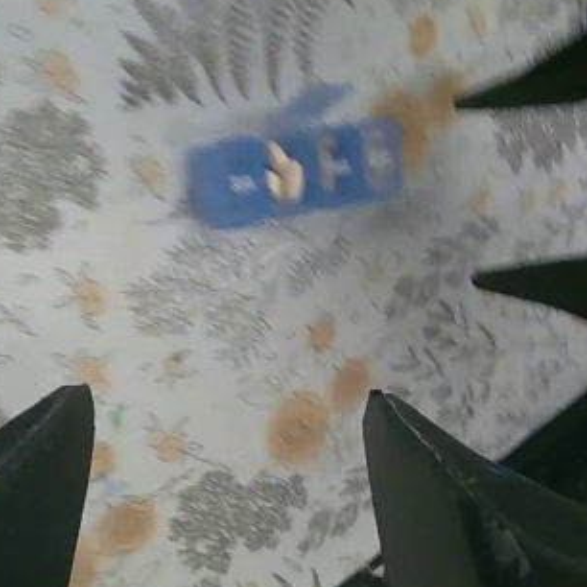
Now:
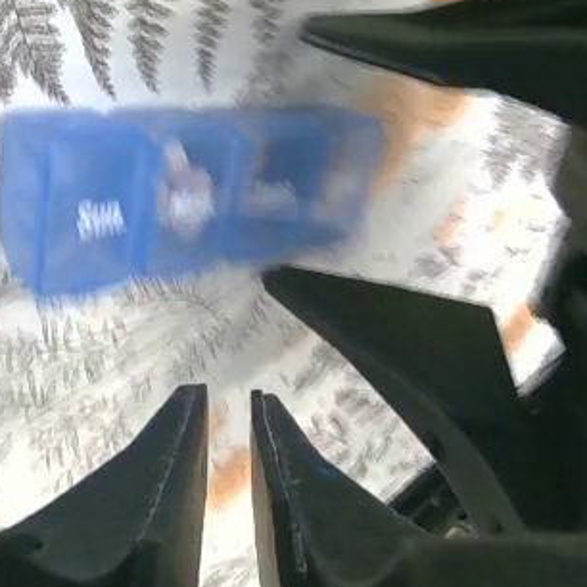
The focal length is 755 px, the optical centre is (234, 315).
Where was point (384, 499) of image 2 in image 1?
[499, 454]
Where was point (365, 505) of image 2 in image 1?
on the gripper
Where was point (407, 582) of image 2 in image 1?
on the gripper
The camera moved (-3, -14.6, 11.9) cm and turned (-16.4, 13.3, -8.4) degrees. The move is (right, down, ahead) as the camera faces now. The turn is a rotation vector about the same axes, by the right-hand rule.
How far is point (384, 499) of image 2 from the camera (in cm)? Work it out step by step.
Same point in image 1: (499, 454)
Lens distortion: small
Without the rotation = (499, 454) rotated by (16.4, -13.3, 8.4) degrees = (305, 257)
Shift in y = 257 - 499 = -242 px
Pixels from centre = 257 - 315 = -58 px
Depth = (focal length * move down - pixels from centre * move ahead) / shift = (755 * (-14.6) - (-58) * 11.9) / (-242) = (-11023 - (-690.2)) / (-242) = -10332.8 / (-242) = 42.7 cm
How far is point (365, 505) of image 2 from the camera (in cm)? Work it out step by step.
Same point in image 1: it moves with the camera, so can't triangulate
Estimated depth ≈ 8.8 cm
